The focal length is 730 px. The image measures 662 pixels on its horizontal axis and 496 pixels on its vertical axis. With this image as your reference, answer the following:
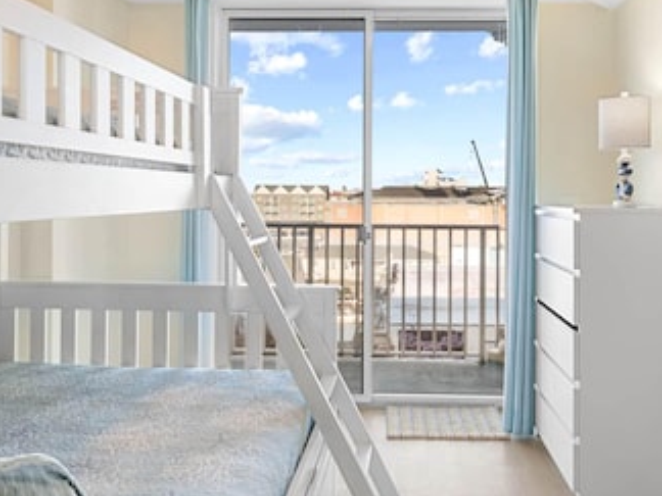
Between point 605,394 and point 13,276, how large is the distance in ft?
8.33

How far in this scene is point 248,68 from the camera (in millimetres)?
4172

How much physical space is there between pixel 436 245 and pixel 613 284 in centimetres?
173

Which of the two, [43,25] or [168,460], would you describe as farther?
[168,460]

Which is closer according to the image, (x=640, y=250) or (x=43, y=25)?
(x=43, y=25)

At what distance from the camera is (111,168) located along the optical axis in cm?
179

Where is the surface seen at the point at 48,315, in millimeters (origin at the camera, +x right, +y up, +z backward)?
(-1158, -269, -3140)

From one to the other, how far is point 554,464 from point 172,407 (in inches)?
69.3

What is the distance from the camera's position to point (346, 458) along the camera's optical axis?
7.46ft

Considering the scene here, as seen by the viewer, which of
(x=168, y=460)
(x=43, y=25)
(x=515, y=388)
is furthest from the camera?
(x=515, y=388)

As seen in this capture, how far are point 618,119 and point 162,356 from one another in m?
2.11

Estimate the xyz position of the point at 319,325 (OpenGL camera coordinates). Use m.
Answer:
(-0.04, -0.28, -2.74)

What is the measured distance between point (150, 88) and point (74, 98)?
20.5 inches

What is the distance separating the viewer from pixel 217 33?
13.4 ft

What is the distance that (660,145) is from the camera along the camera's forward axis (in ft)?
10.1

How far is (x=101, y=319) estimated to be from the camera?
293 cm

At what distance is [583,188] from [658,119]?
0.73 metres

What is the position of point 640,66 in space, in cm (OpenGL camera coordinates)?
(146, 85, -330)

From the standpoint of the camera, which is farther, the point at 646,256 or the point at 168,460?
the point at 646,256

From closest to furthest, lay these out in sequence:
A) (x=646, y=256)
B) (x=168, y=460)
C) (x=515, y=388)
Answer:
(x=168, y=460) → (x=646, y=256) → (x=515, y=388)

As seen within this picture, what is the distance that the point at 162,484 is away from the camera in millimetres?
1718

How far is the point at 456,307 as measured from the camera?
4.50 m

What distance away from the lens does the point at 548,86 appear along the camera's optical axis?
12.2ft
